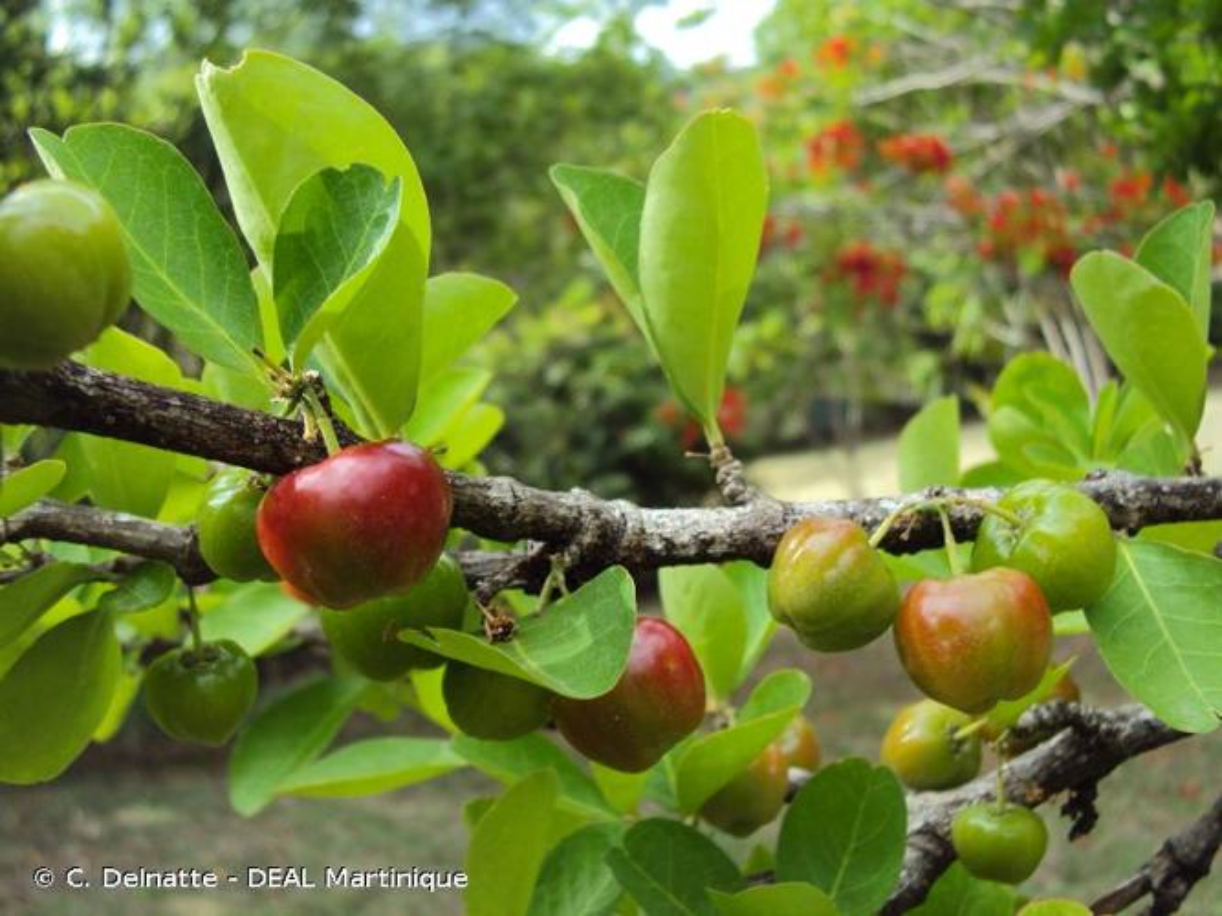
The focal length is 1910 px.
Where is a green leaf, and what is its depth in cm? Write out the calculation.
Location: (702, 250)
Edge pixels: (702, 422), (713, 114)
Apparent size = √((713 − 702)² + (422 − 114)²) = 308 px
Real size ≈ 4.0 cm
Depth = focal length × real size / apparent size = 1910 × 4.0 / 308 = 24.8 cm
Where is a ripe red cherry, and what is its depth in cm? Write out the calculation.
Location: (356, 523)
Edge pixels: (268, 557), (447, 488)
Apparent size = √((447 − 268)² + (557 − 488)²) = 192 px
Real size ≈ 2.0 cm
Depth = focal length × real size / apparent size = 1910 × 2.0 / 192 = 19.9 cm
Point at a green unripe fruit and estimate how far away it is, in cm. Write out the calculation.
Location: (394, 616)
Edge pixels: (339, 654), (466, 587)
Apparent size = √((466 − 339)² + (654 − 587)²) = 144 px
Real size ≈ 1.7 cm
Depth = focal length × real size / apparent size = 1910 × 1.7 / 144 = 22.5 cm
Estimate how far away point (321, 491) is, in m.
0.19
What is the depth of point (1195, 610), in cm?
22.6
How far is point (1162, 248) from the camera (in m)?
0.28
